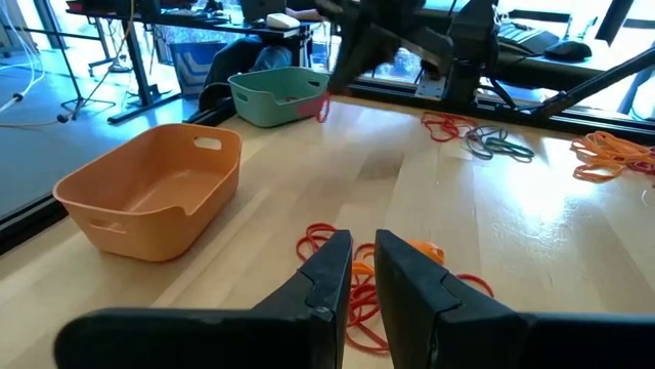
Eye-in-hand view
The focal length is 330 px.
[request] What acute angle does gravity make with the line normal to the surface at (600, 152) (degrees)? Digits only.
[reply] 11
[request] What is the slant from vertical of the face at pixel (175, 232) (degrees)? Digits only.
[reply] 8
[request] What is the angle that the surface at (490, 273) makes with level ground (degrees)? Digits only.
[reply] 0
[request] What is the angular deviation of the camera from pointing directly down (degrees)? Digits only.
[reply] 57
